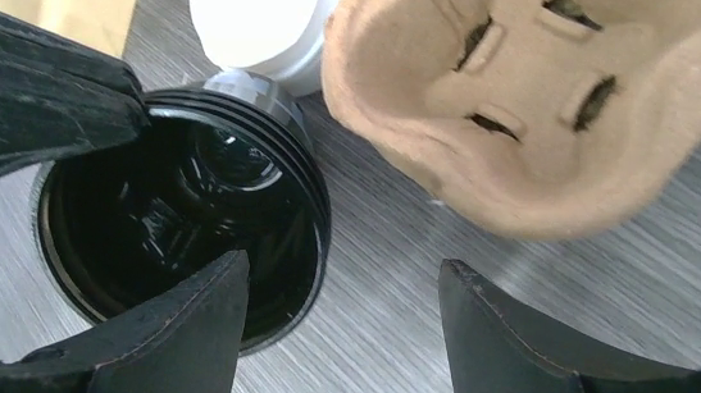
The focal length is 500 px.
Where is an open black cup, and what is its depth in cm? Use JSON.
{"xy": [182, 227], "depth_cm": 17.6}
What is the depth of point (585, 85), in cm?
15.9
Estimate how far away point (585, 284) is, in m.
0.183
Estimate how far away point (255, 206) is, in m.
0.181
